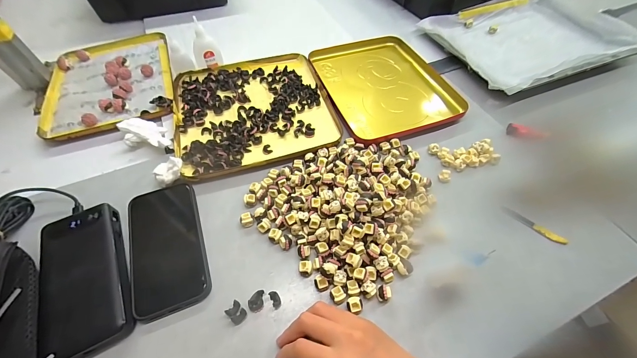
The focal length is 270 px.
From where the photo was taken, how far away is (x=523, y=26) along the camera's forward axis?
61.0 centimetres

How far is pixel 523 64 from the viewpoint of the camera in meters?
0.50

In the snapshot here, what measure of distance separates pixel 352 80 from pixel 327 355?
1.427ft

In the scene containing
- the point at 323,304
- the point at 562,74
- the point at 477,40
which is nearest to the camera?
the point at 323,304

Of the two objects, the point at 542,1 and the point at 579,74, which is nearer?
the point at 579,74

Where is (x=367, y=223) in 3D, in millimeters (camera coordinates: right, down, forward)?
(55, 51, 308)

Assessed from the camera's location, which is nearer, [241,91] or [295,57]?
[241,91]

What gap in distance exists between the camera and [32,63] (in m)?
0.46

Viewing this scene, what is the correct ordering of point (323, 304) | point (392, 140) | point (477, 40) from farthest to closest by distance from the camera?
1. point (477, 40)
2. point (392, 140)
3. point (323, 304)

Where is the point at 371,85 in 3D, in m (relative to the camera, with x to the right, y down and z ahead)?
(0.096, -0.169, 0.494)

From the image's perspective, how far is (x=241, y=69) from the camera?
1.651 ft

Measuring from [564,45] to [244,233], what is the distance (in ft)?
2.35

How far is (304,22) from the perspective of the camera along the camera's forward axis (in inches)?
25.48

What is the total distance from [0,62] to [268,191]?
497 mm

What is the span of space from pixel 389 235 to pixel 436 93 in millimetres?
287

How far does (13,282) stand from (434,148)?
50.7 cm

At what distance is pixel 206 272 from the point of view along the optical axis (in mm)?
300

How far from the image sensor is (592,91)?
1.665ft

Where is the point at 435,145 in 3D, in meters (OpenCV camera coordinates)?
(0.172, -0.050, 0.400)

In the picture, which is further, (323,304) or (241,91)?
(241,91)

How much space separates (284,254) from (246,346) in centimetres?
9.8

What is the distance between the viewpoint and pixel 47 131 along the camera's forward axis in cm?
42.1

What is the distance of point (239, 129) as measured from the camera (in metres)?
0.41
